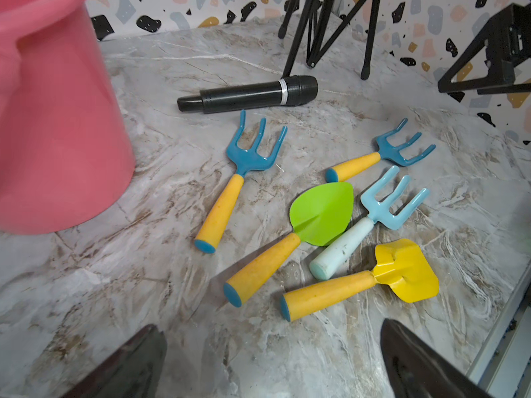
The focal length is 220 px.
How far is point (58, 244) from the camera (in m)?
0.229
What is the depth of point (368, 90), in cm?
47.8
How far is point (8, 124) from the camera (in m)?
0.137
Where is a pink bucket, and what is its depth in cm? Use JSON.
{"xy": [47, 161], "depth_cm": 17.0}
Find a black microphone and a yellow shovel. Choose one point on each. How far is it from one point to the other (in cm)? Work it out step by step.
Black microphone: pixel (293, 90), depth: about 37.3 cm
Yellow shovel: pixel (401, 270), depth: about 24.9 cm
Gap in the image plane: about 27.2 cm
Depth gap = 37.3 - 24.9 = 12.4 cm
Straight-line distance = sqrt(gap in the image plane^2 + depth gap^2) = sqrt(27.2^2 + 12.4^2) = 29.9 cm
